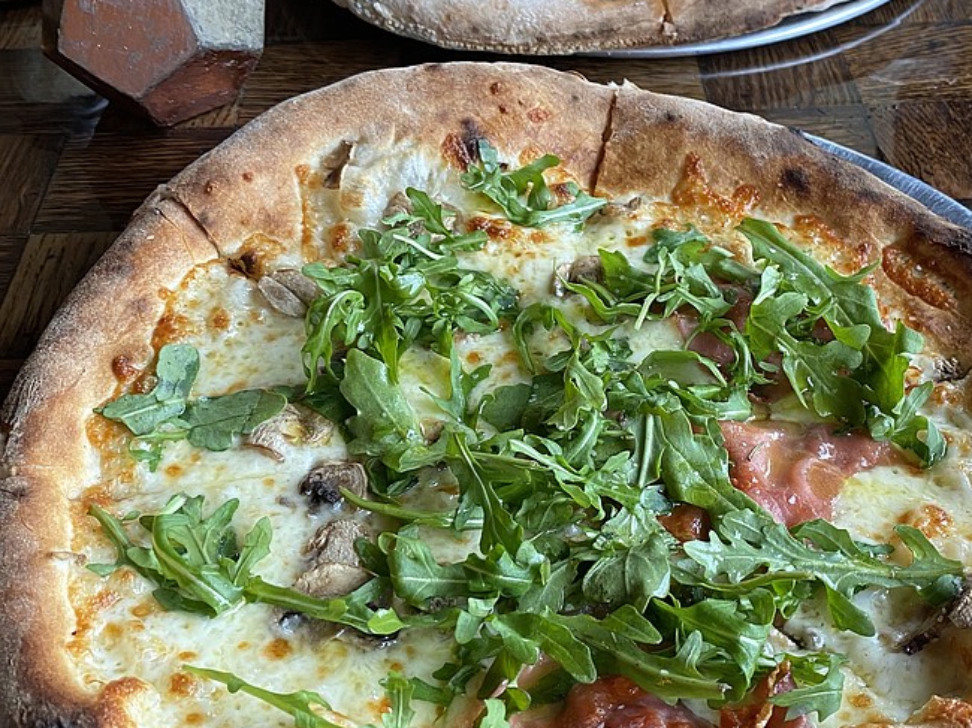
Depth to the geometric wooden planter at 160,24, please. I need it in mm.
760 mm
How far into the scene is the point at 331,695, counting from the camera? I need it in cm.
58.4 cm
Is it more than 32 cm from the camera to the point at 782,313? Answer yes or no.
Yes
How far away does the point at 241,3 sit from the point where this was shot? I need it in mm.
787 mm
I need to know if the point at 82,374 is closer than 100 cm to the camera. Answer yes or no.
Yes
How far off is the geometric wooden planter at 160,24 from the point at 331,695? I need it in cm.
29.1 cm
